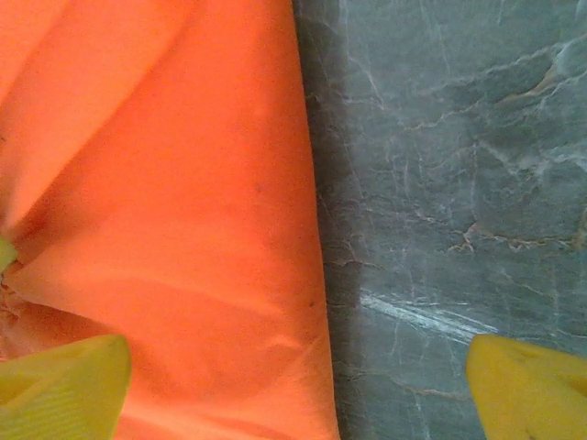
Tell me: the spot at (x=172, y=256) or the spot at (x=516, y=247), which is nearer the camera?
a. the spot at (x=516, y=247) b. the spot at (x=172, y=256)

a

Quick one: the spot at (x=445, y=427) or the spot at (x=466, y=163), which is farther out from the camera?
a. the spot at (x=445, y=427) b. the spot at (x=466, y=163)

a

Is it the case that the spot at (x=97, y=315) is closer to the camera than the spot at (x=191, y=177)?
a. Yes b. No

b

Give me the direct distance from the spot at (x=466, y=163) to the spot at (x=97, y=315).
a. 35.5 centimetres b. 18.4 centimetres

b

